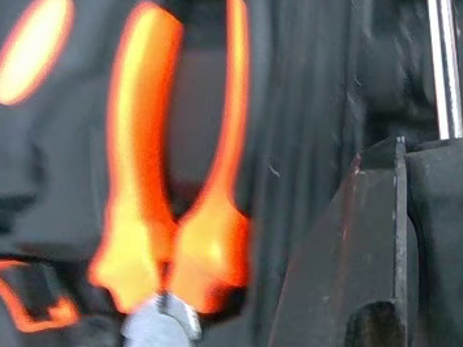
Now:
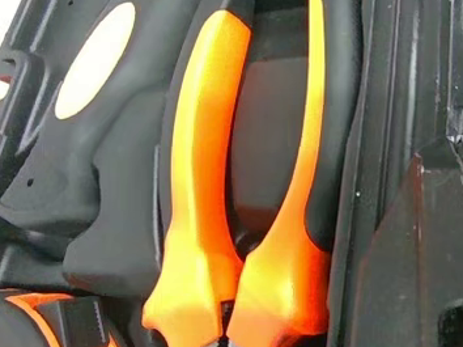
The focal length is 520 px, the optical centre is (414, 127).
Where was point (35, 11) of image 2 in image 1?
out of view
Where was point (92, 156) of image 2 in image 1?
[33, 137]
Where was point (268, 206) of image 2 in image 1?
[197, 178]
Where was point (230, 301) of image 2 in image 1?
[168, 262]
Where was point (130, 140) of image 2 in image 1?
[70, 123]
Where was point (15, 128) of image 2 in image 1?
out of view
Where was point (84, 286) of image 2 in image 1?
[33, 252]
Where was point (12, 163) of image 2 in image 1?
out of view
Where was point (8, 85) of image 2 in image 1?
out of view
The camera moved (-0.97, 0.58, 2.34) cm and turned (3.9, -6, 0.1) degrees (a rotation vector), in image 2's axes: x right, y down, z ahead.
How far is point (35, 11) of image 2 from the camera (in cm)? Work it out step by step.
In image 1: out of view, so can't triangulate
Depth by eye ~ 16.5 cm
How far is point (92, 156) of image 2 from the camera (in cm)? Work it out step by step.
In image 1: (33, 137)
Lens distortion: too large to triangulate
Depth by eye ~ 12.9 cm
